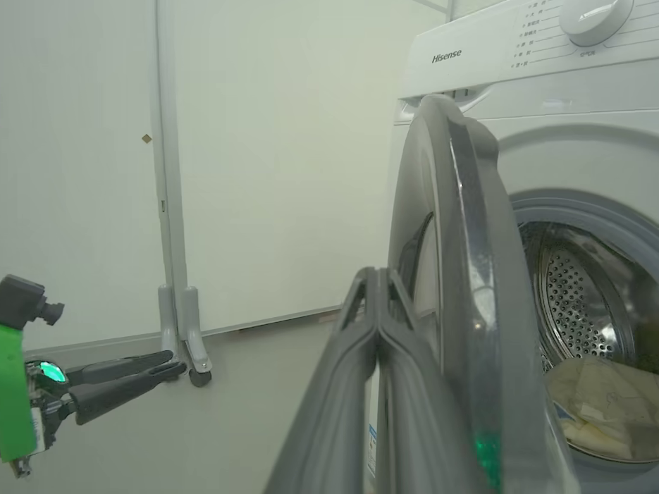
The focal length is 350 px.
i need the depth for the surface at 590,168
25.8 centimeters
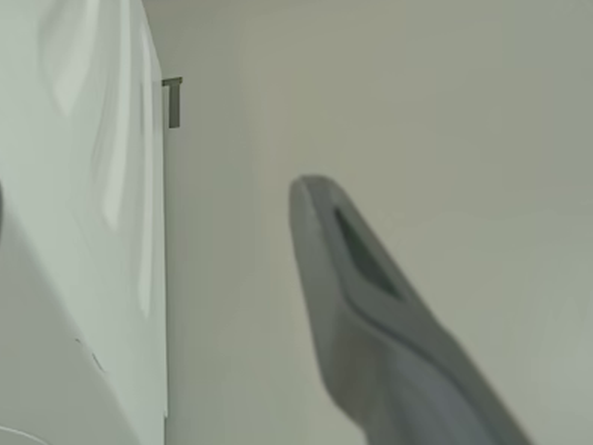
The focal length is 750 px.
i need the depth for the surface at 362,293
9.4 centimeters
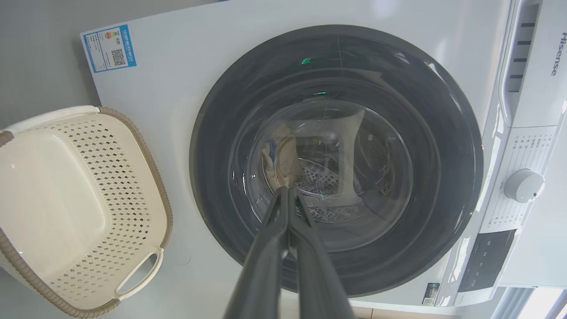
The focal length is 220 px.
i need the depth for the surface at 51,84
32.3 centimeters
